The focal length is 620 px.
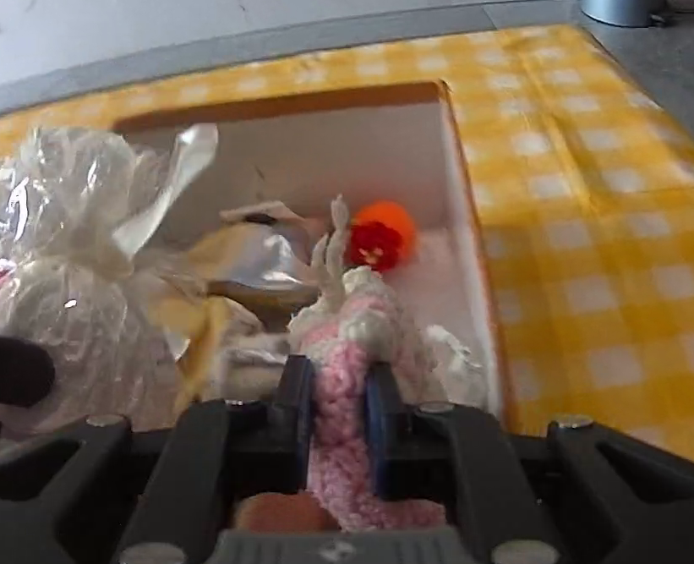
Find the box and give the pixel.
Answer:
(461, 196)

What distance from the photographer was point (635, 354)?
0.328 m

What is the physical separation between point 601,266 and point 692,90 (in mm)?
1154

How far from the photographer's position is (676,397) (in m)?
0.303

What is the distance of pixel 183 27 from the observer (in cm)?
168.6

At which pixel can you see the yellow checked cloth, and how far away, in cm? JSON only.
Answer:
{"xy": [622, 282], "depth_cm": 36.4}

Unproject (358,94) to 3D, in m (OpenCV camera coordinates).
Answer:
(0.007, -0.108, 0.355)

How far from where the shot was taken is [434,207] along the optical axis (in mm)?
411

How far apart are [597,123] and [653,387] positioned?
0.263m

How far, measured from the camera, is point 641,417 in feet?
0.983

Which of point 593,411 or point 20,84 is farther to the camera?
point 20,84

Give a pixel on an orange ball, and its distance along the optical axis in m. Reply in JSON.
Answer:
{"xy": [387, 227], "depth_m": 0.378}

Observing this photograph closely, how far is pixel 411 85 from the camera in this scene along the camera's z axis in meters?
0.350

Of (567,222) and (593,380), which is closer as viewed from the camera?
(593,380)

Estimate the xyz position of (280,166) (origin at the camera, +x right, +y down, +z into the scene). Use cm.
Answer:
(-4.2, -7.2, 38.9)

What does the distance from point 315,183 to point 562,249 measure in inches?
6.46

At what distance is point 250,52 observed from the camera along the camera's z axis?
1628mm

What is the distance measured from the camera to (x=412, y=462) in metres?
0.087

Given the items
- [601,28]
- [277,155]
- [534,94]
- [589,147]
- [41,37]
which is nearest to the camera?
[277,155]

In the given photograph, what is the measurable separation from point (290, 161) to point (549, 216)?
178 mm
